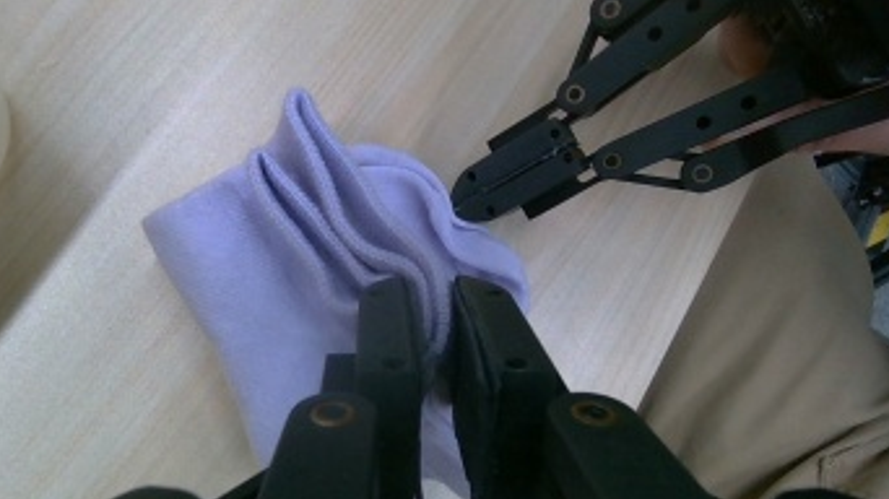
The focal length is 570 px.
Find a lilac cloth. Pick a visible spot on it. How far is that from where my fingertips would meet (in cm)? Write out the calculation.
Where the fingertips would meet: at (422, 326), depth ≈ 11.4 cm
Lilac cloth: at (326, 217), depth ≈ 12.5 cm
Ahead = object depth - fingertip depth = 12.5 - 11.4 = 1.1 cm
Right of the fingertips ≈ -2.0 cm
Down from the fingertips ≈ -2.3 cm
Distance = √(ahead² + right² + down²) = √(1.1² + (-2.0)² + (-2.3)²) = 3.2 cm
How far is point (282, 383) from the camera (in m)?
0.139
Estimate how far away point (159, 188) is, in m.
0.162
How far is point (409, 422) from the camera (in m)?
0.078
